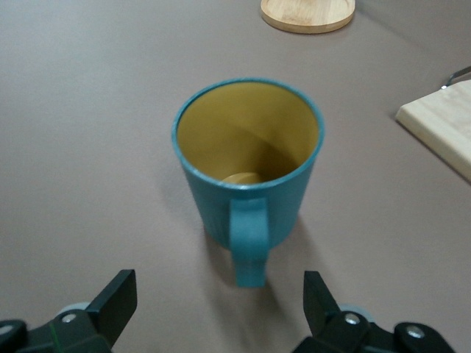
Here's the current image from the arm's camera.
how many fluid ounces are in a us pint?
there are 16 us fluid ounces in a us pint.
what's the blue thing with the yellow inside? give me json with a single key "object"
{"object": "mug"}
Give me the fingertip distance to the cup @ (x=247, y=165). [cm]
11.2
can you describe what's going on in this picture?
a blue mug with a yellow inside stands on a plain greyish surface, with its handle facing the camera. a round, light wooden piece is partly visible at the top edge and a pale board-like object at the right edge. two black gripper fingers poke in from the bottom.
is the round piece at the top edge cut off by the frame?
yes, only part of it is in view.
